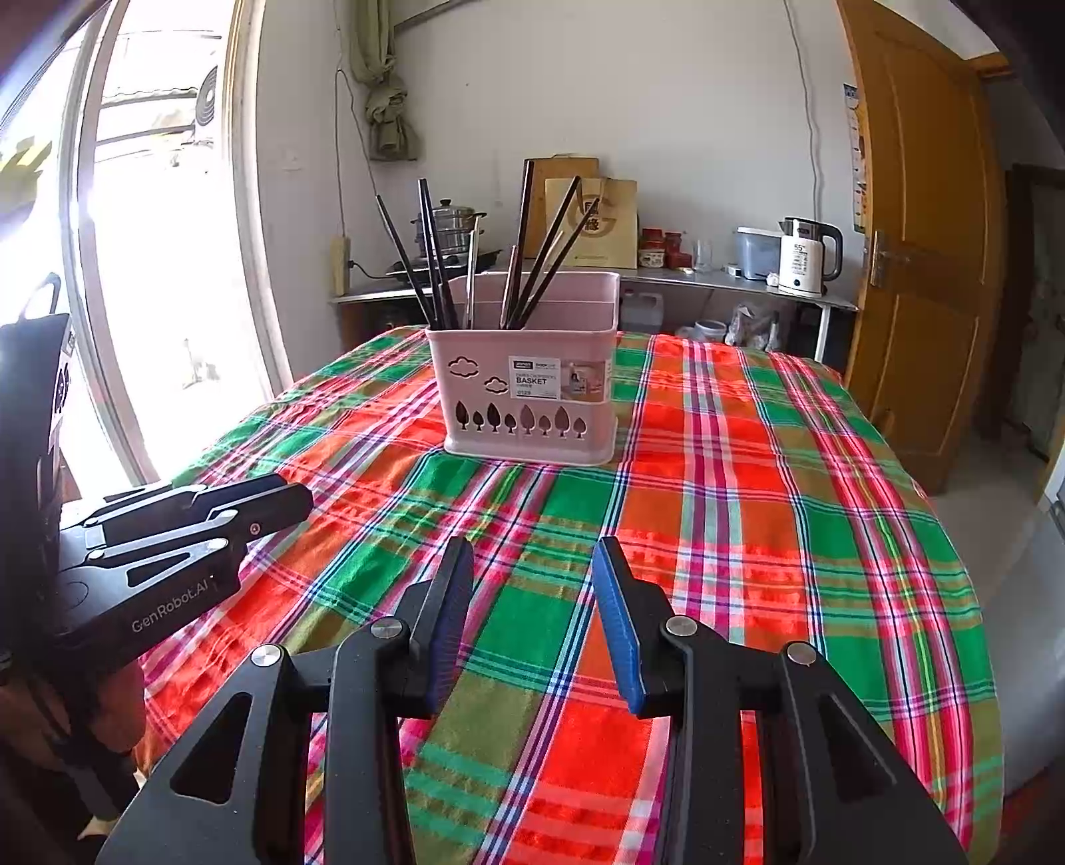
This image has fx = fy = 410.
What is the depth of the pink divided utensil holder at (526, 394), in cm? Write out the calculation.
Physical size ≈ 14.0 cm
Edges: (433, 365), (612, 369)
Size in the image = √((612 - 433)² + (369 - 365)²) = 179 px
Distance from the camera = focal length · physical size / size in the image = 410 · 14.0 / 179 = 32.1 cm
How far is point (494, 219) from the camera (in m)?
1.557
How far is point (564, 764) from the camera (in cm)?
13.6
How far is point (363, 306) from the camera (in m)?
1.546
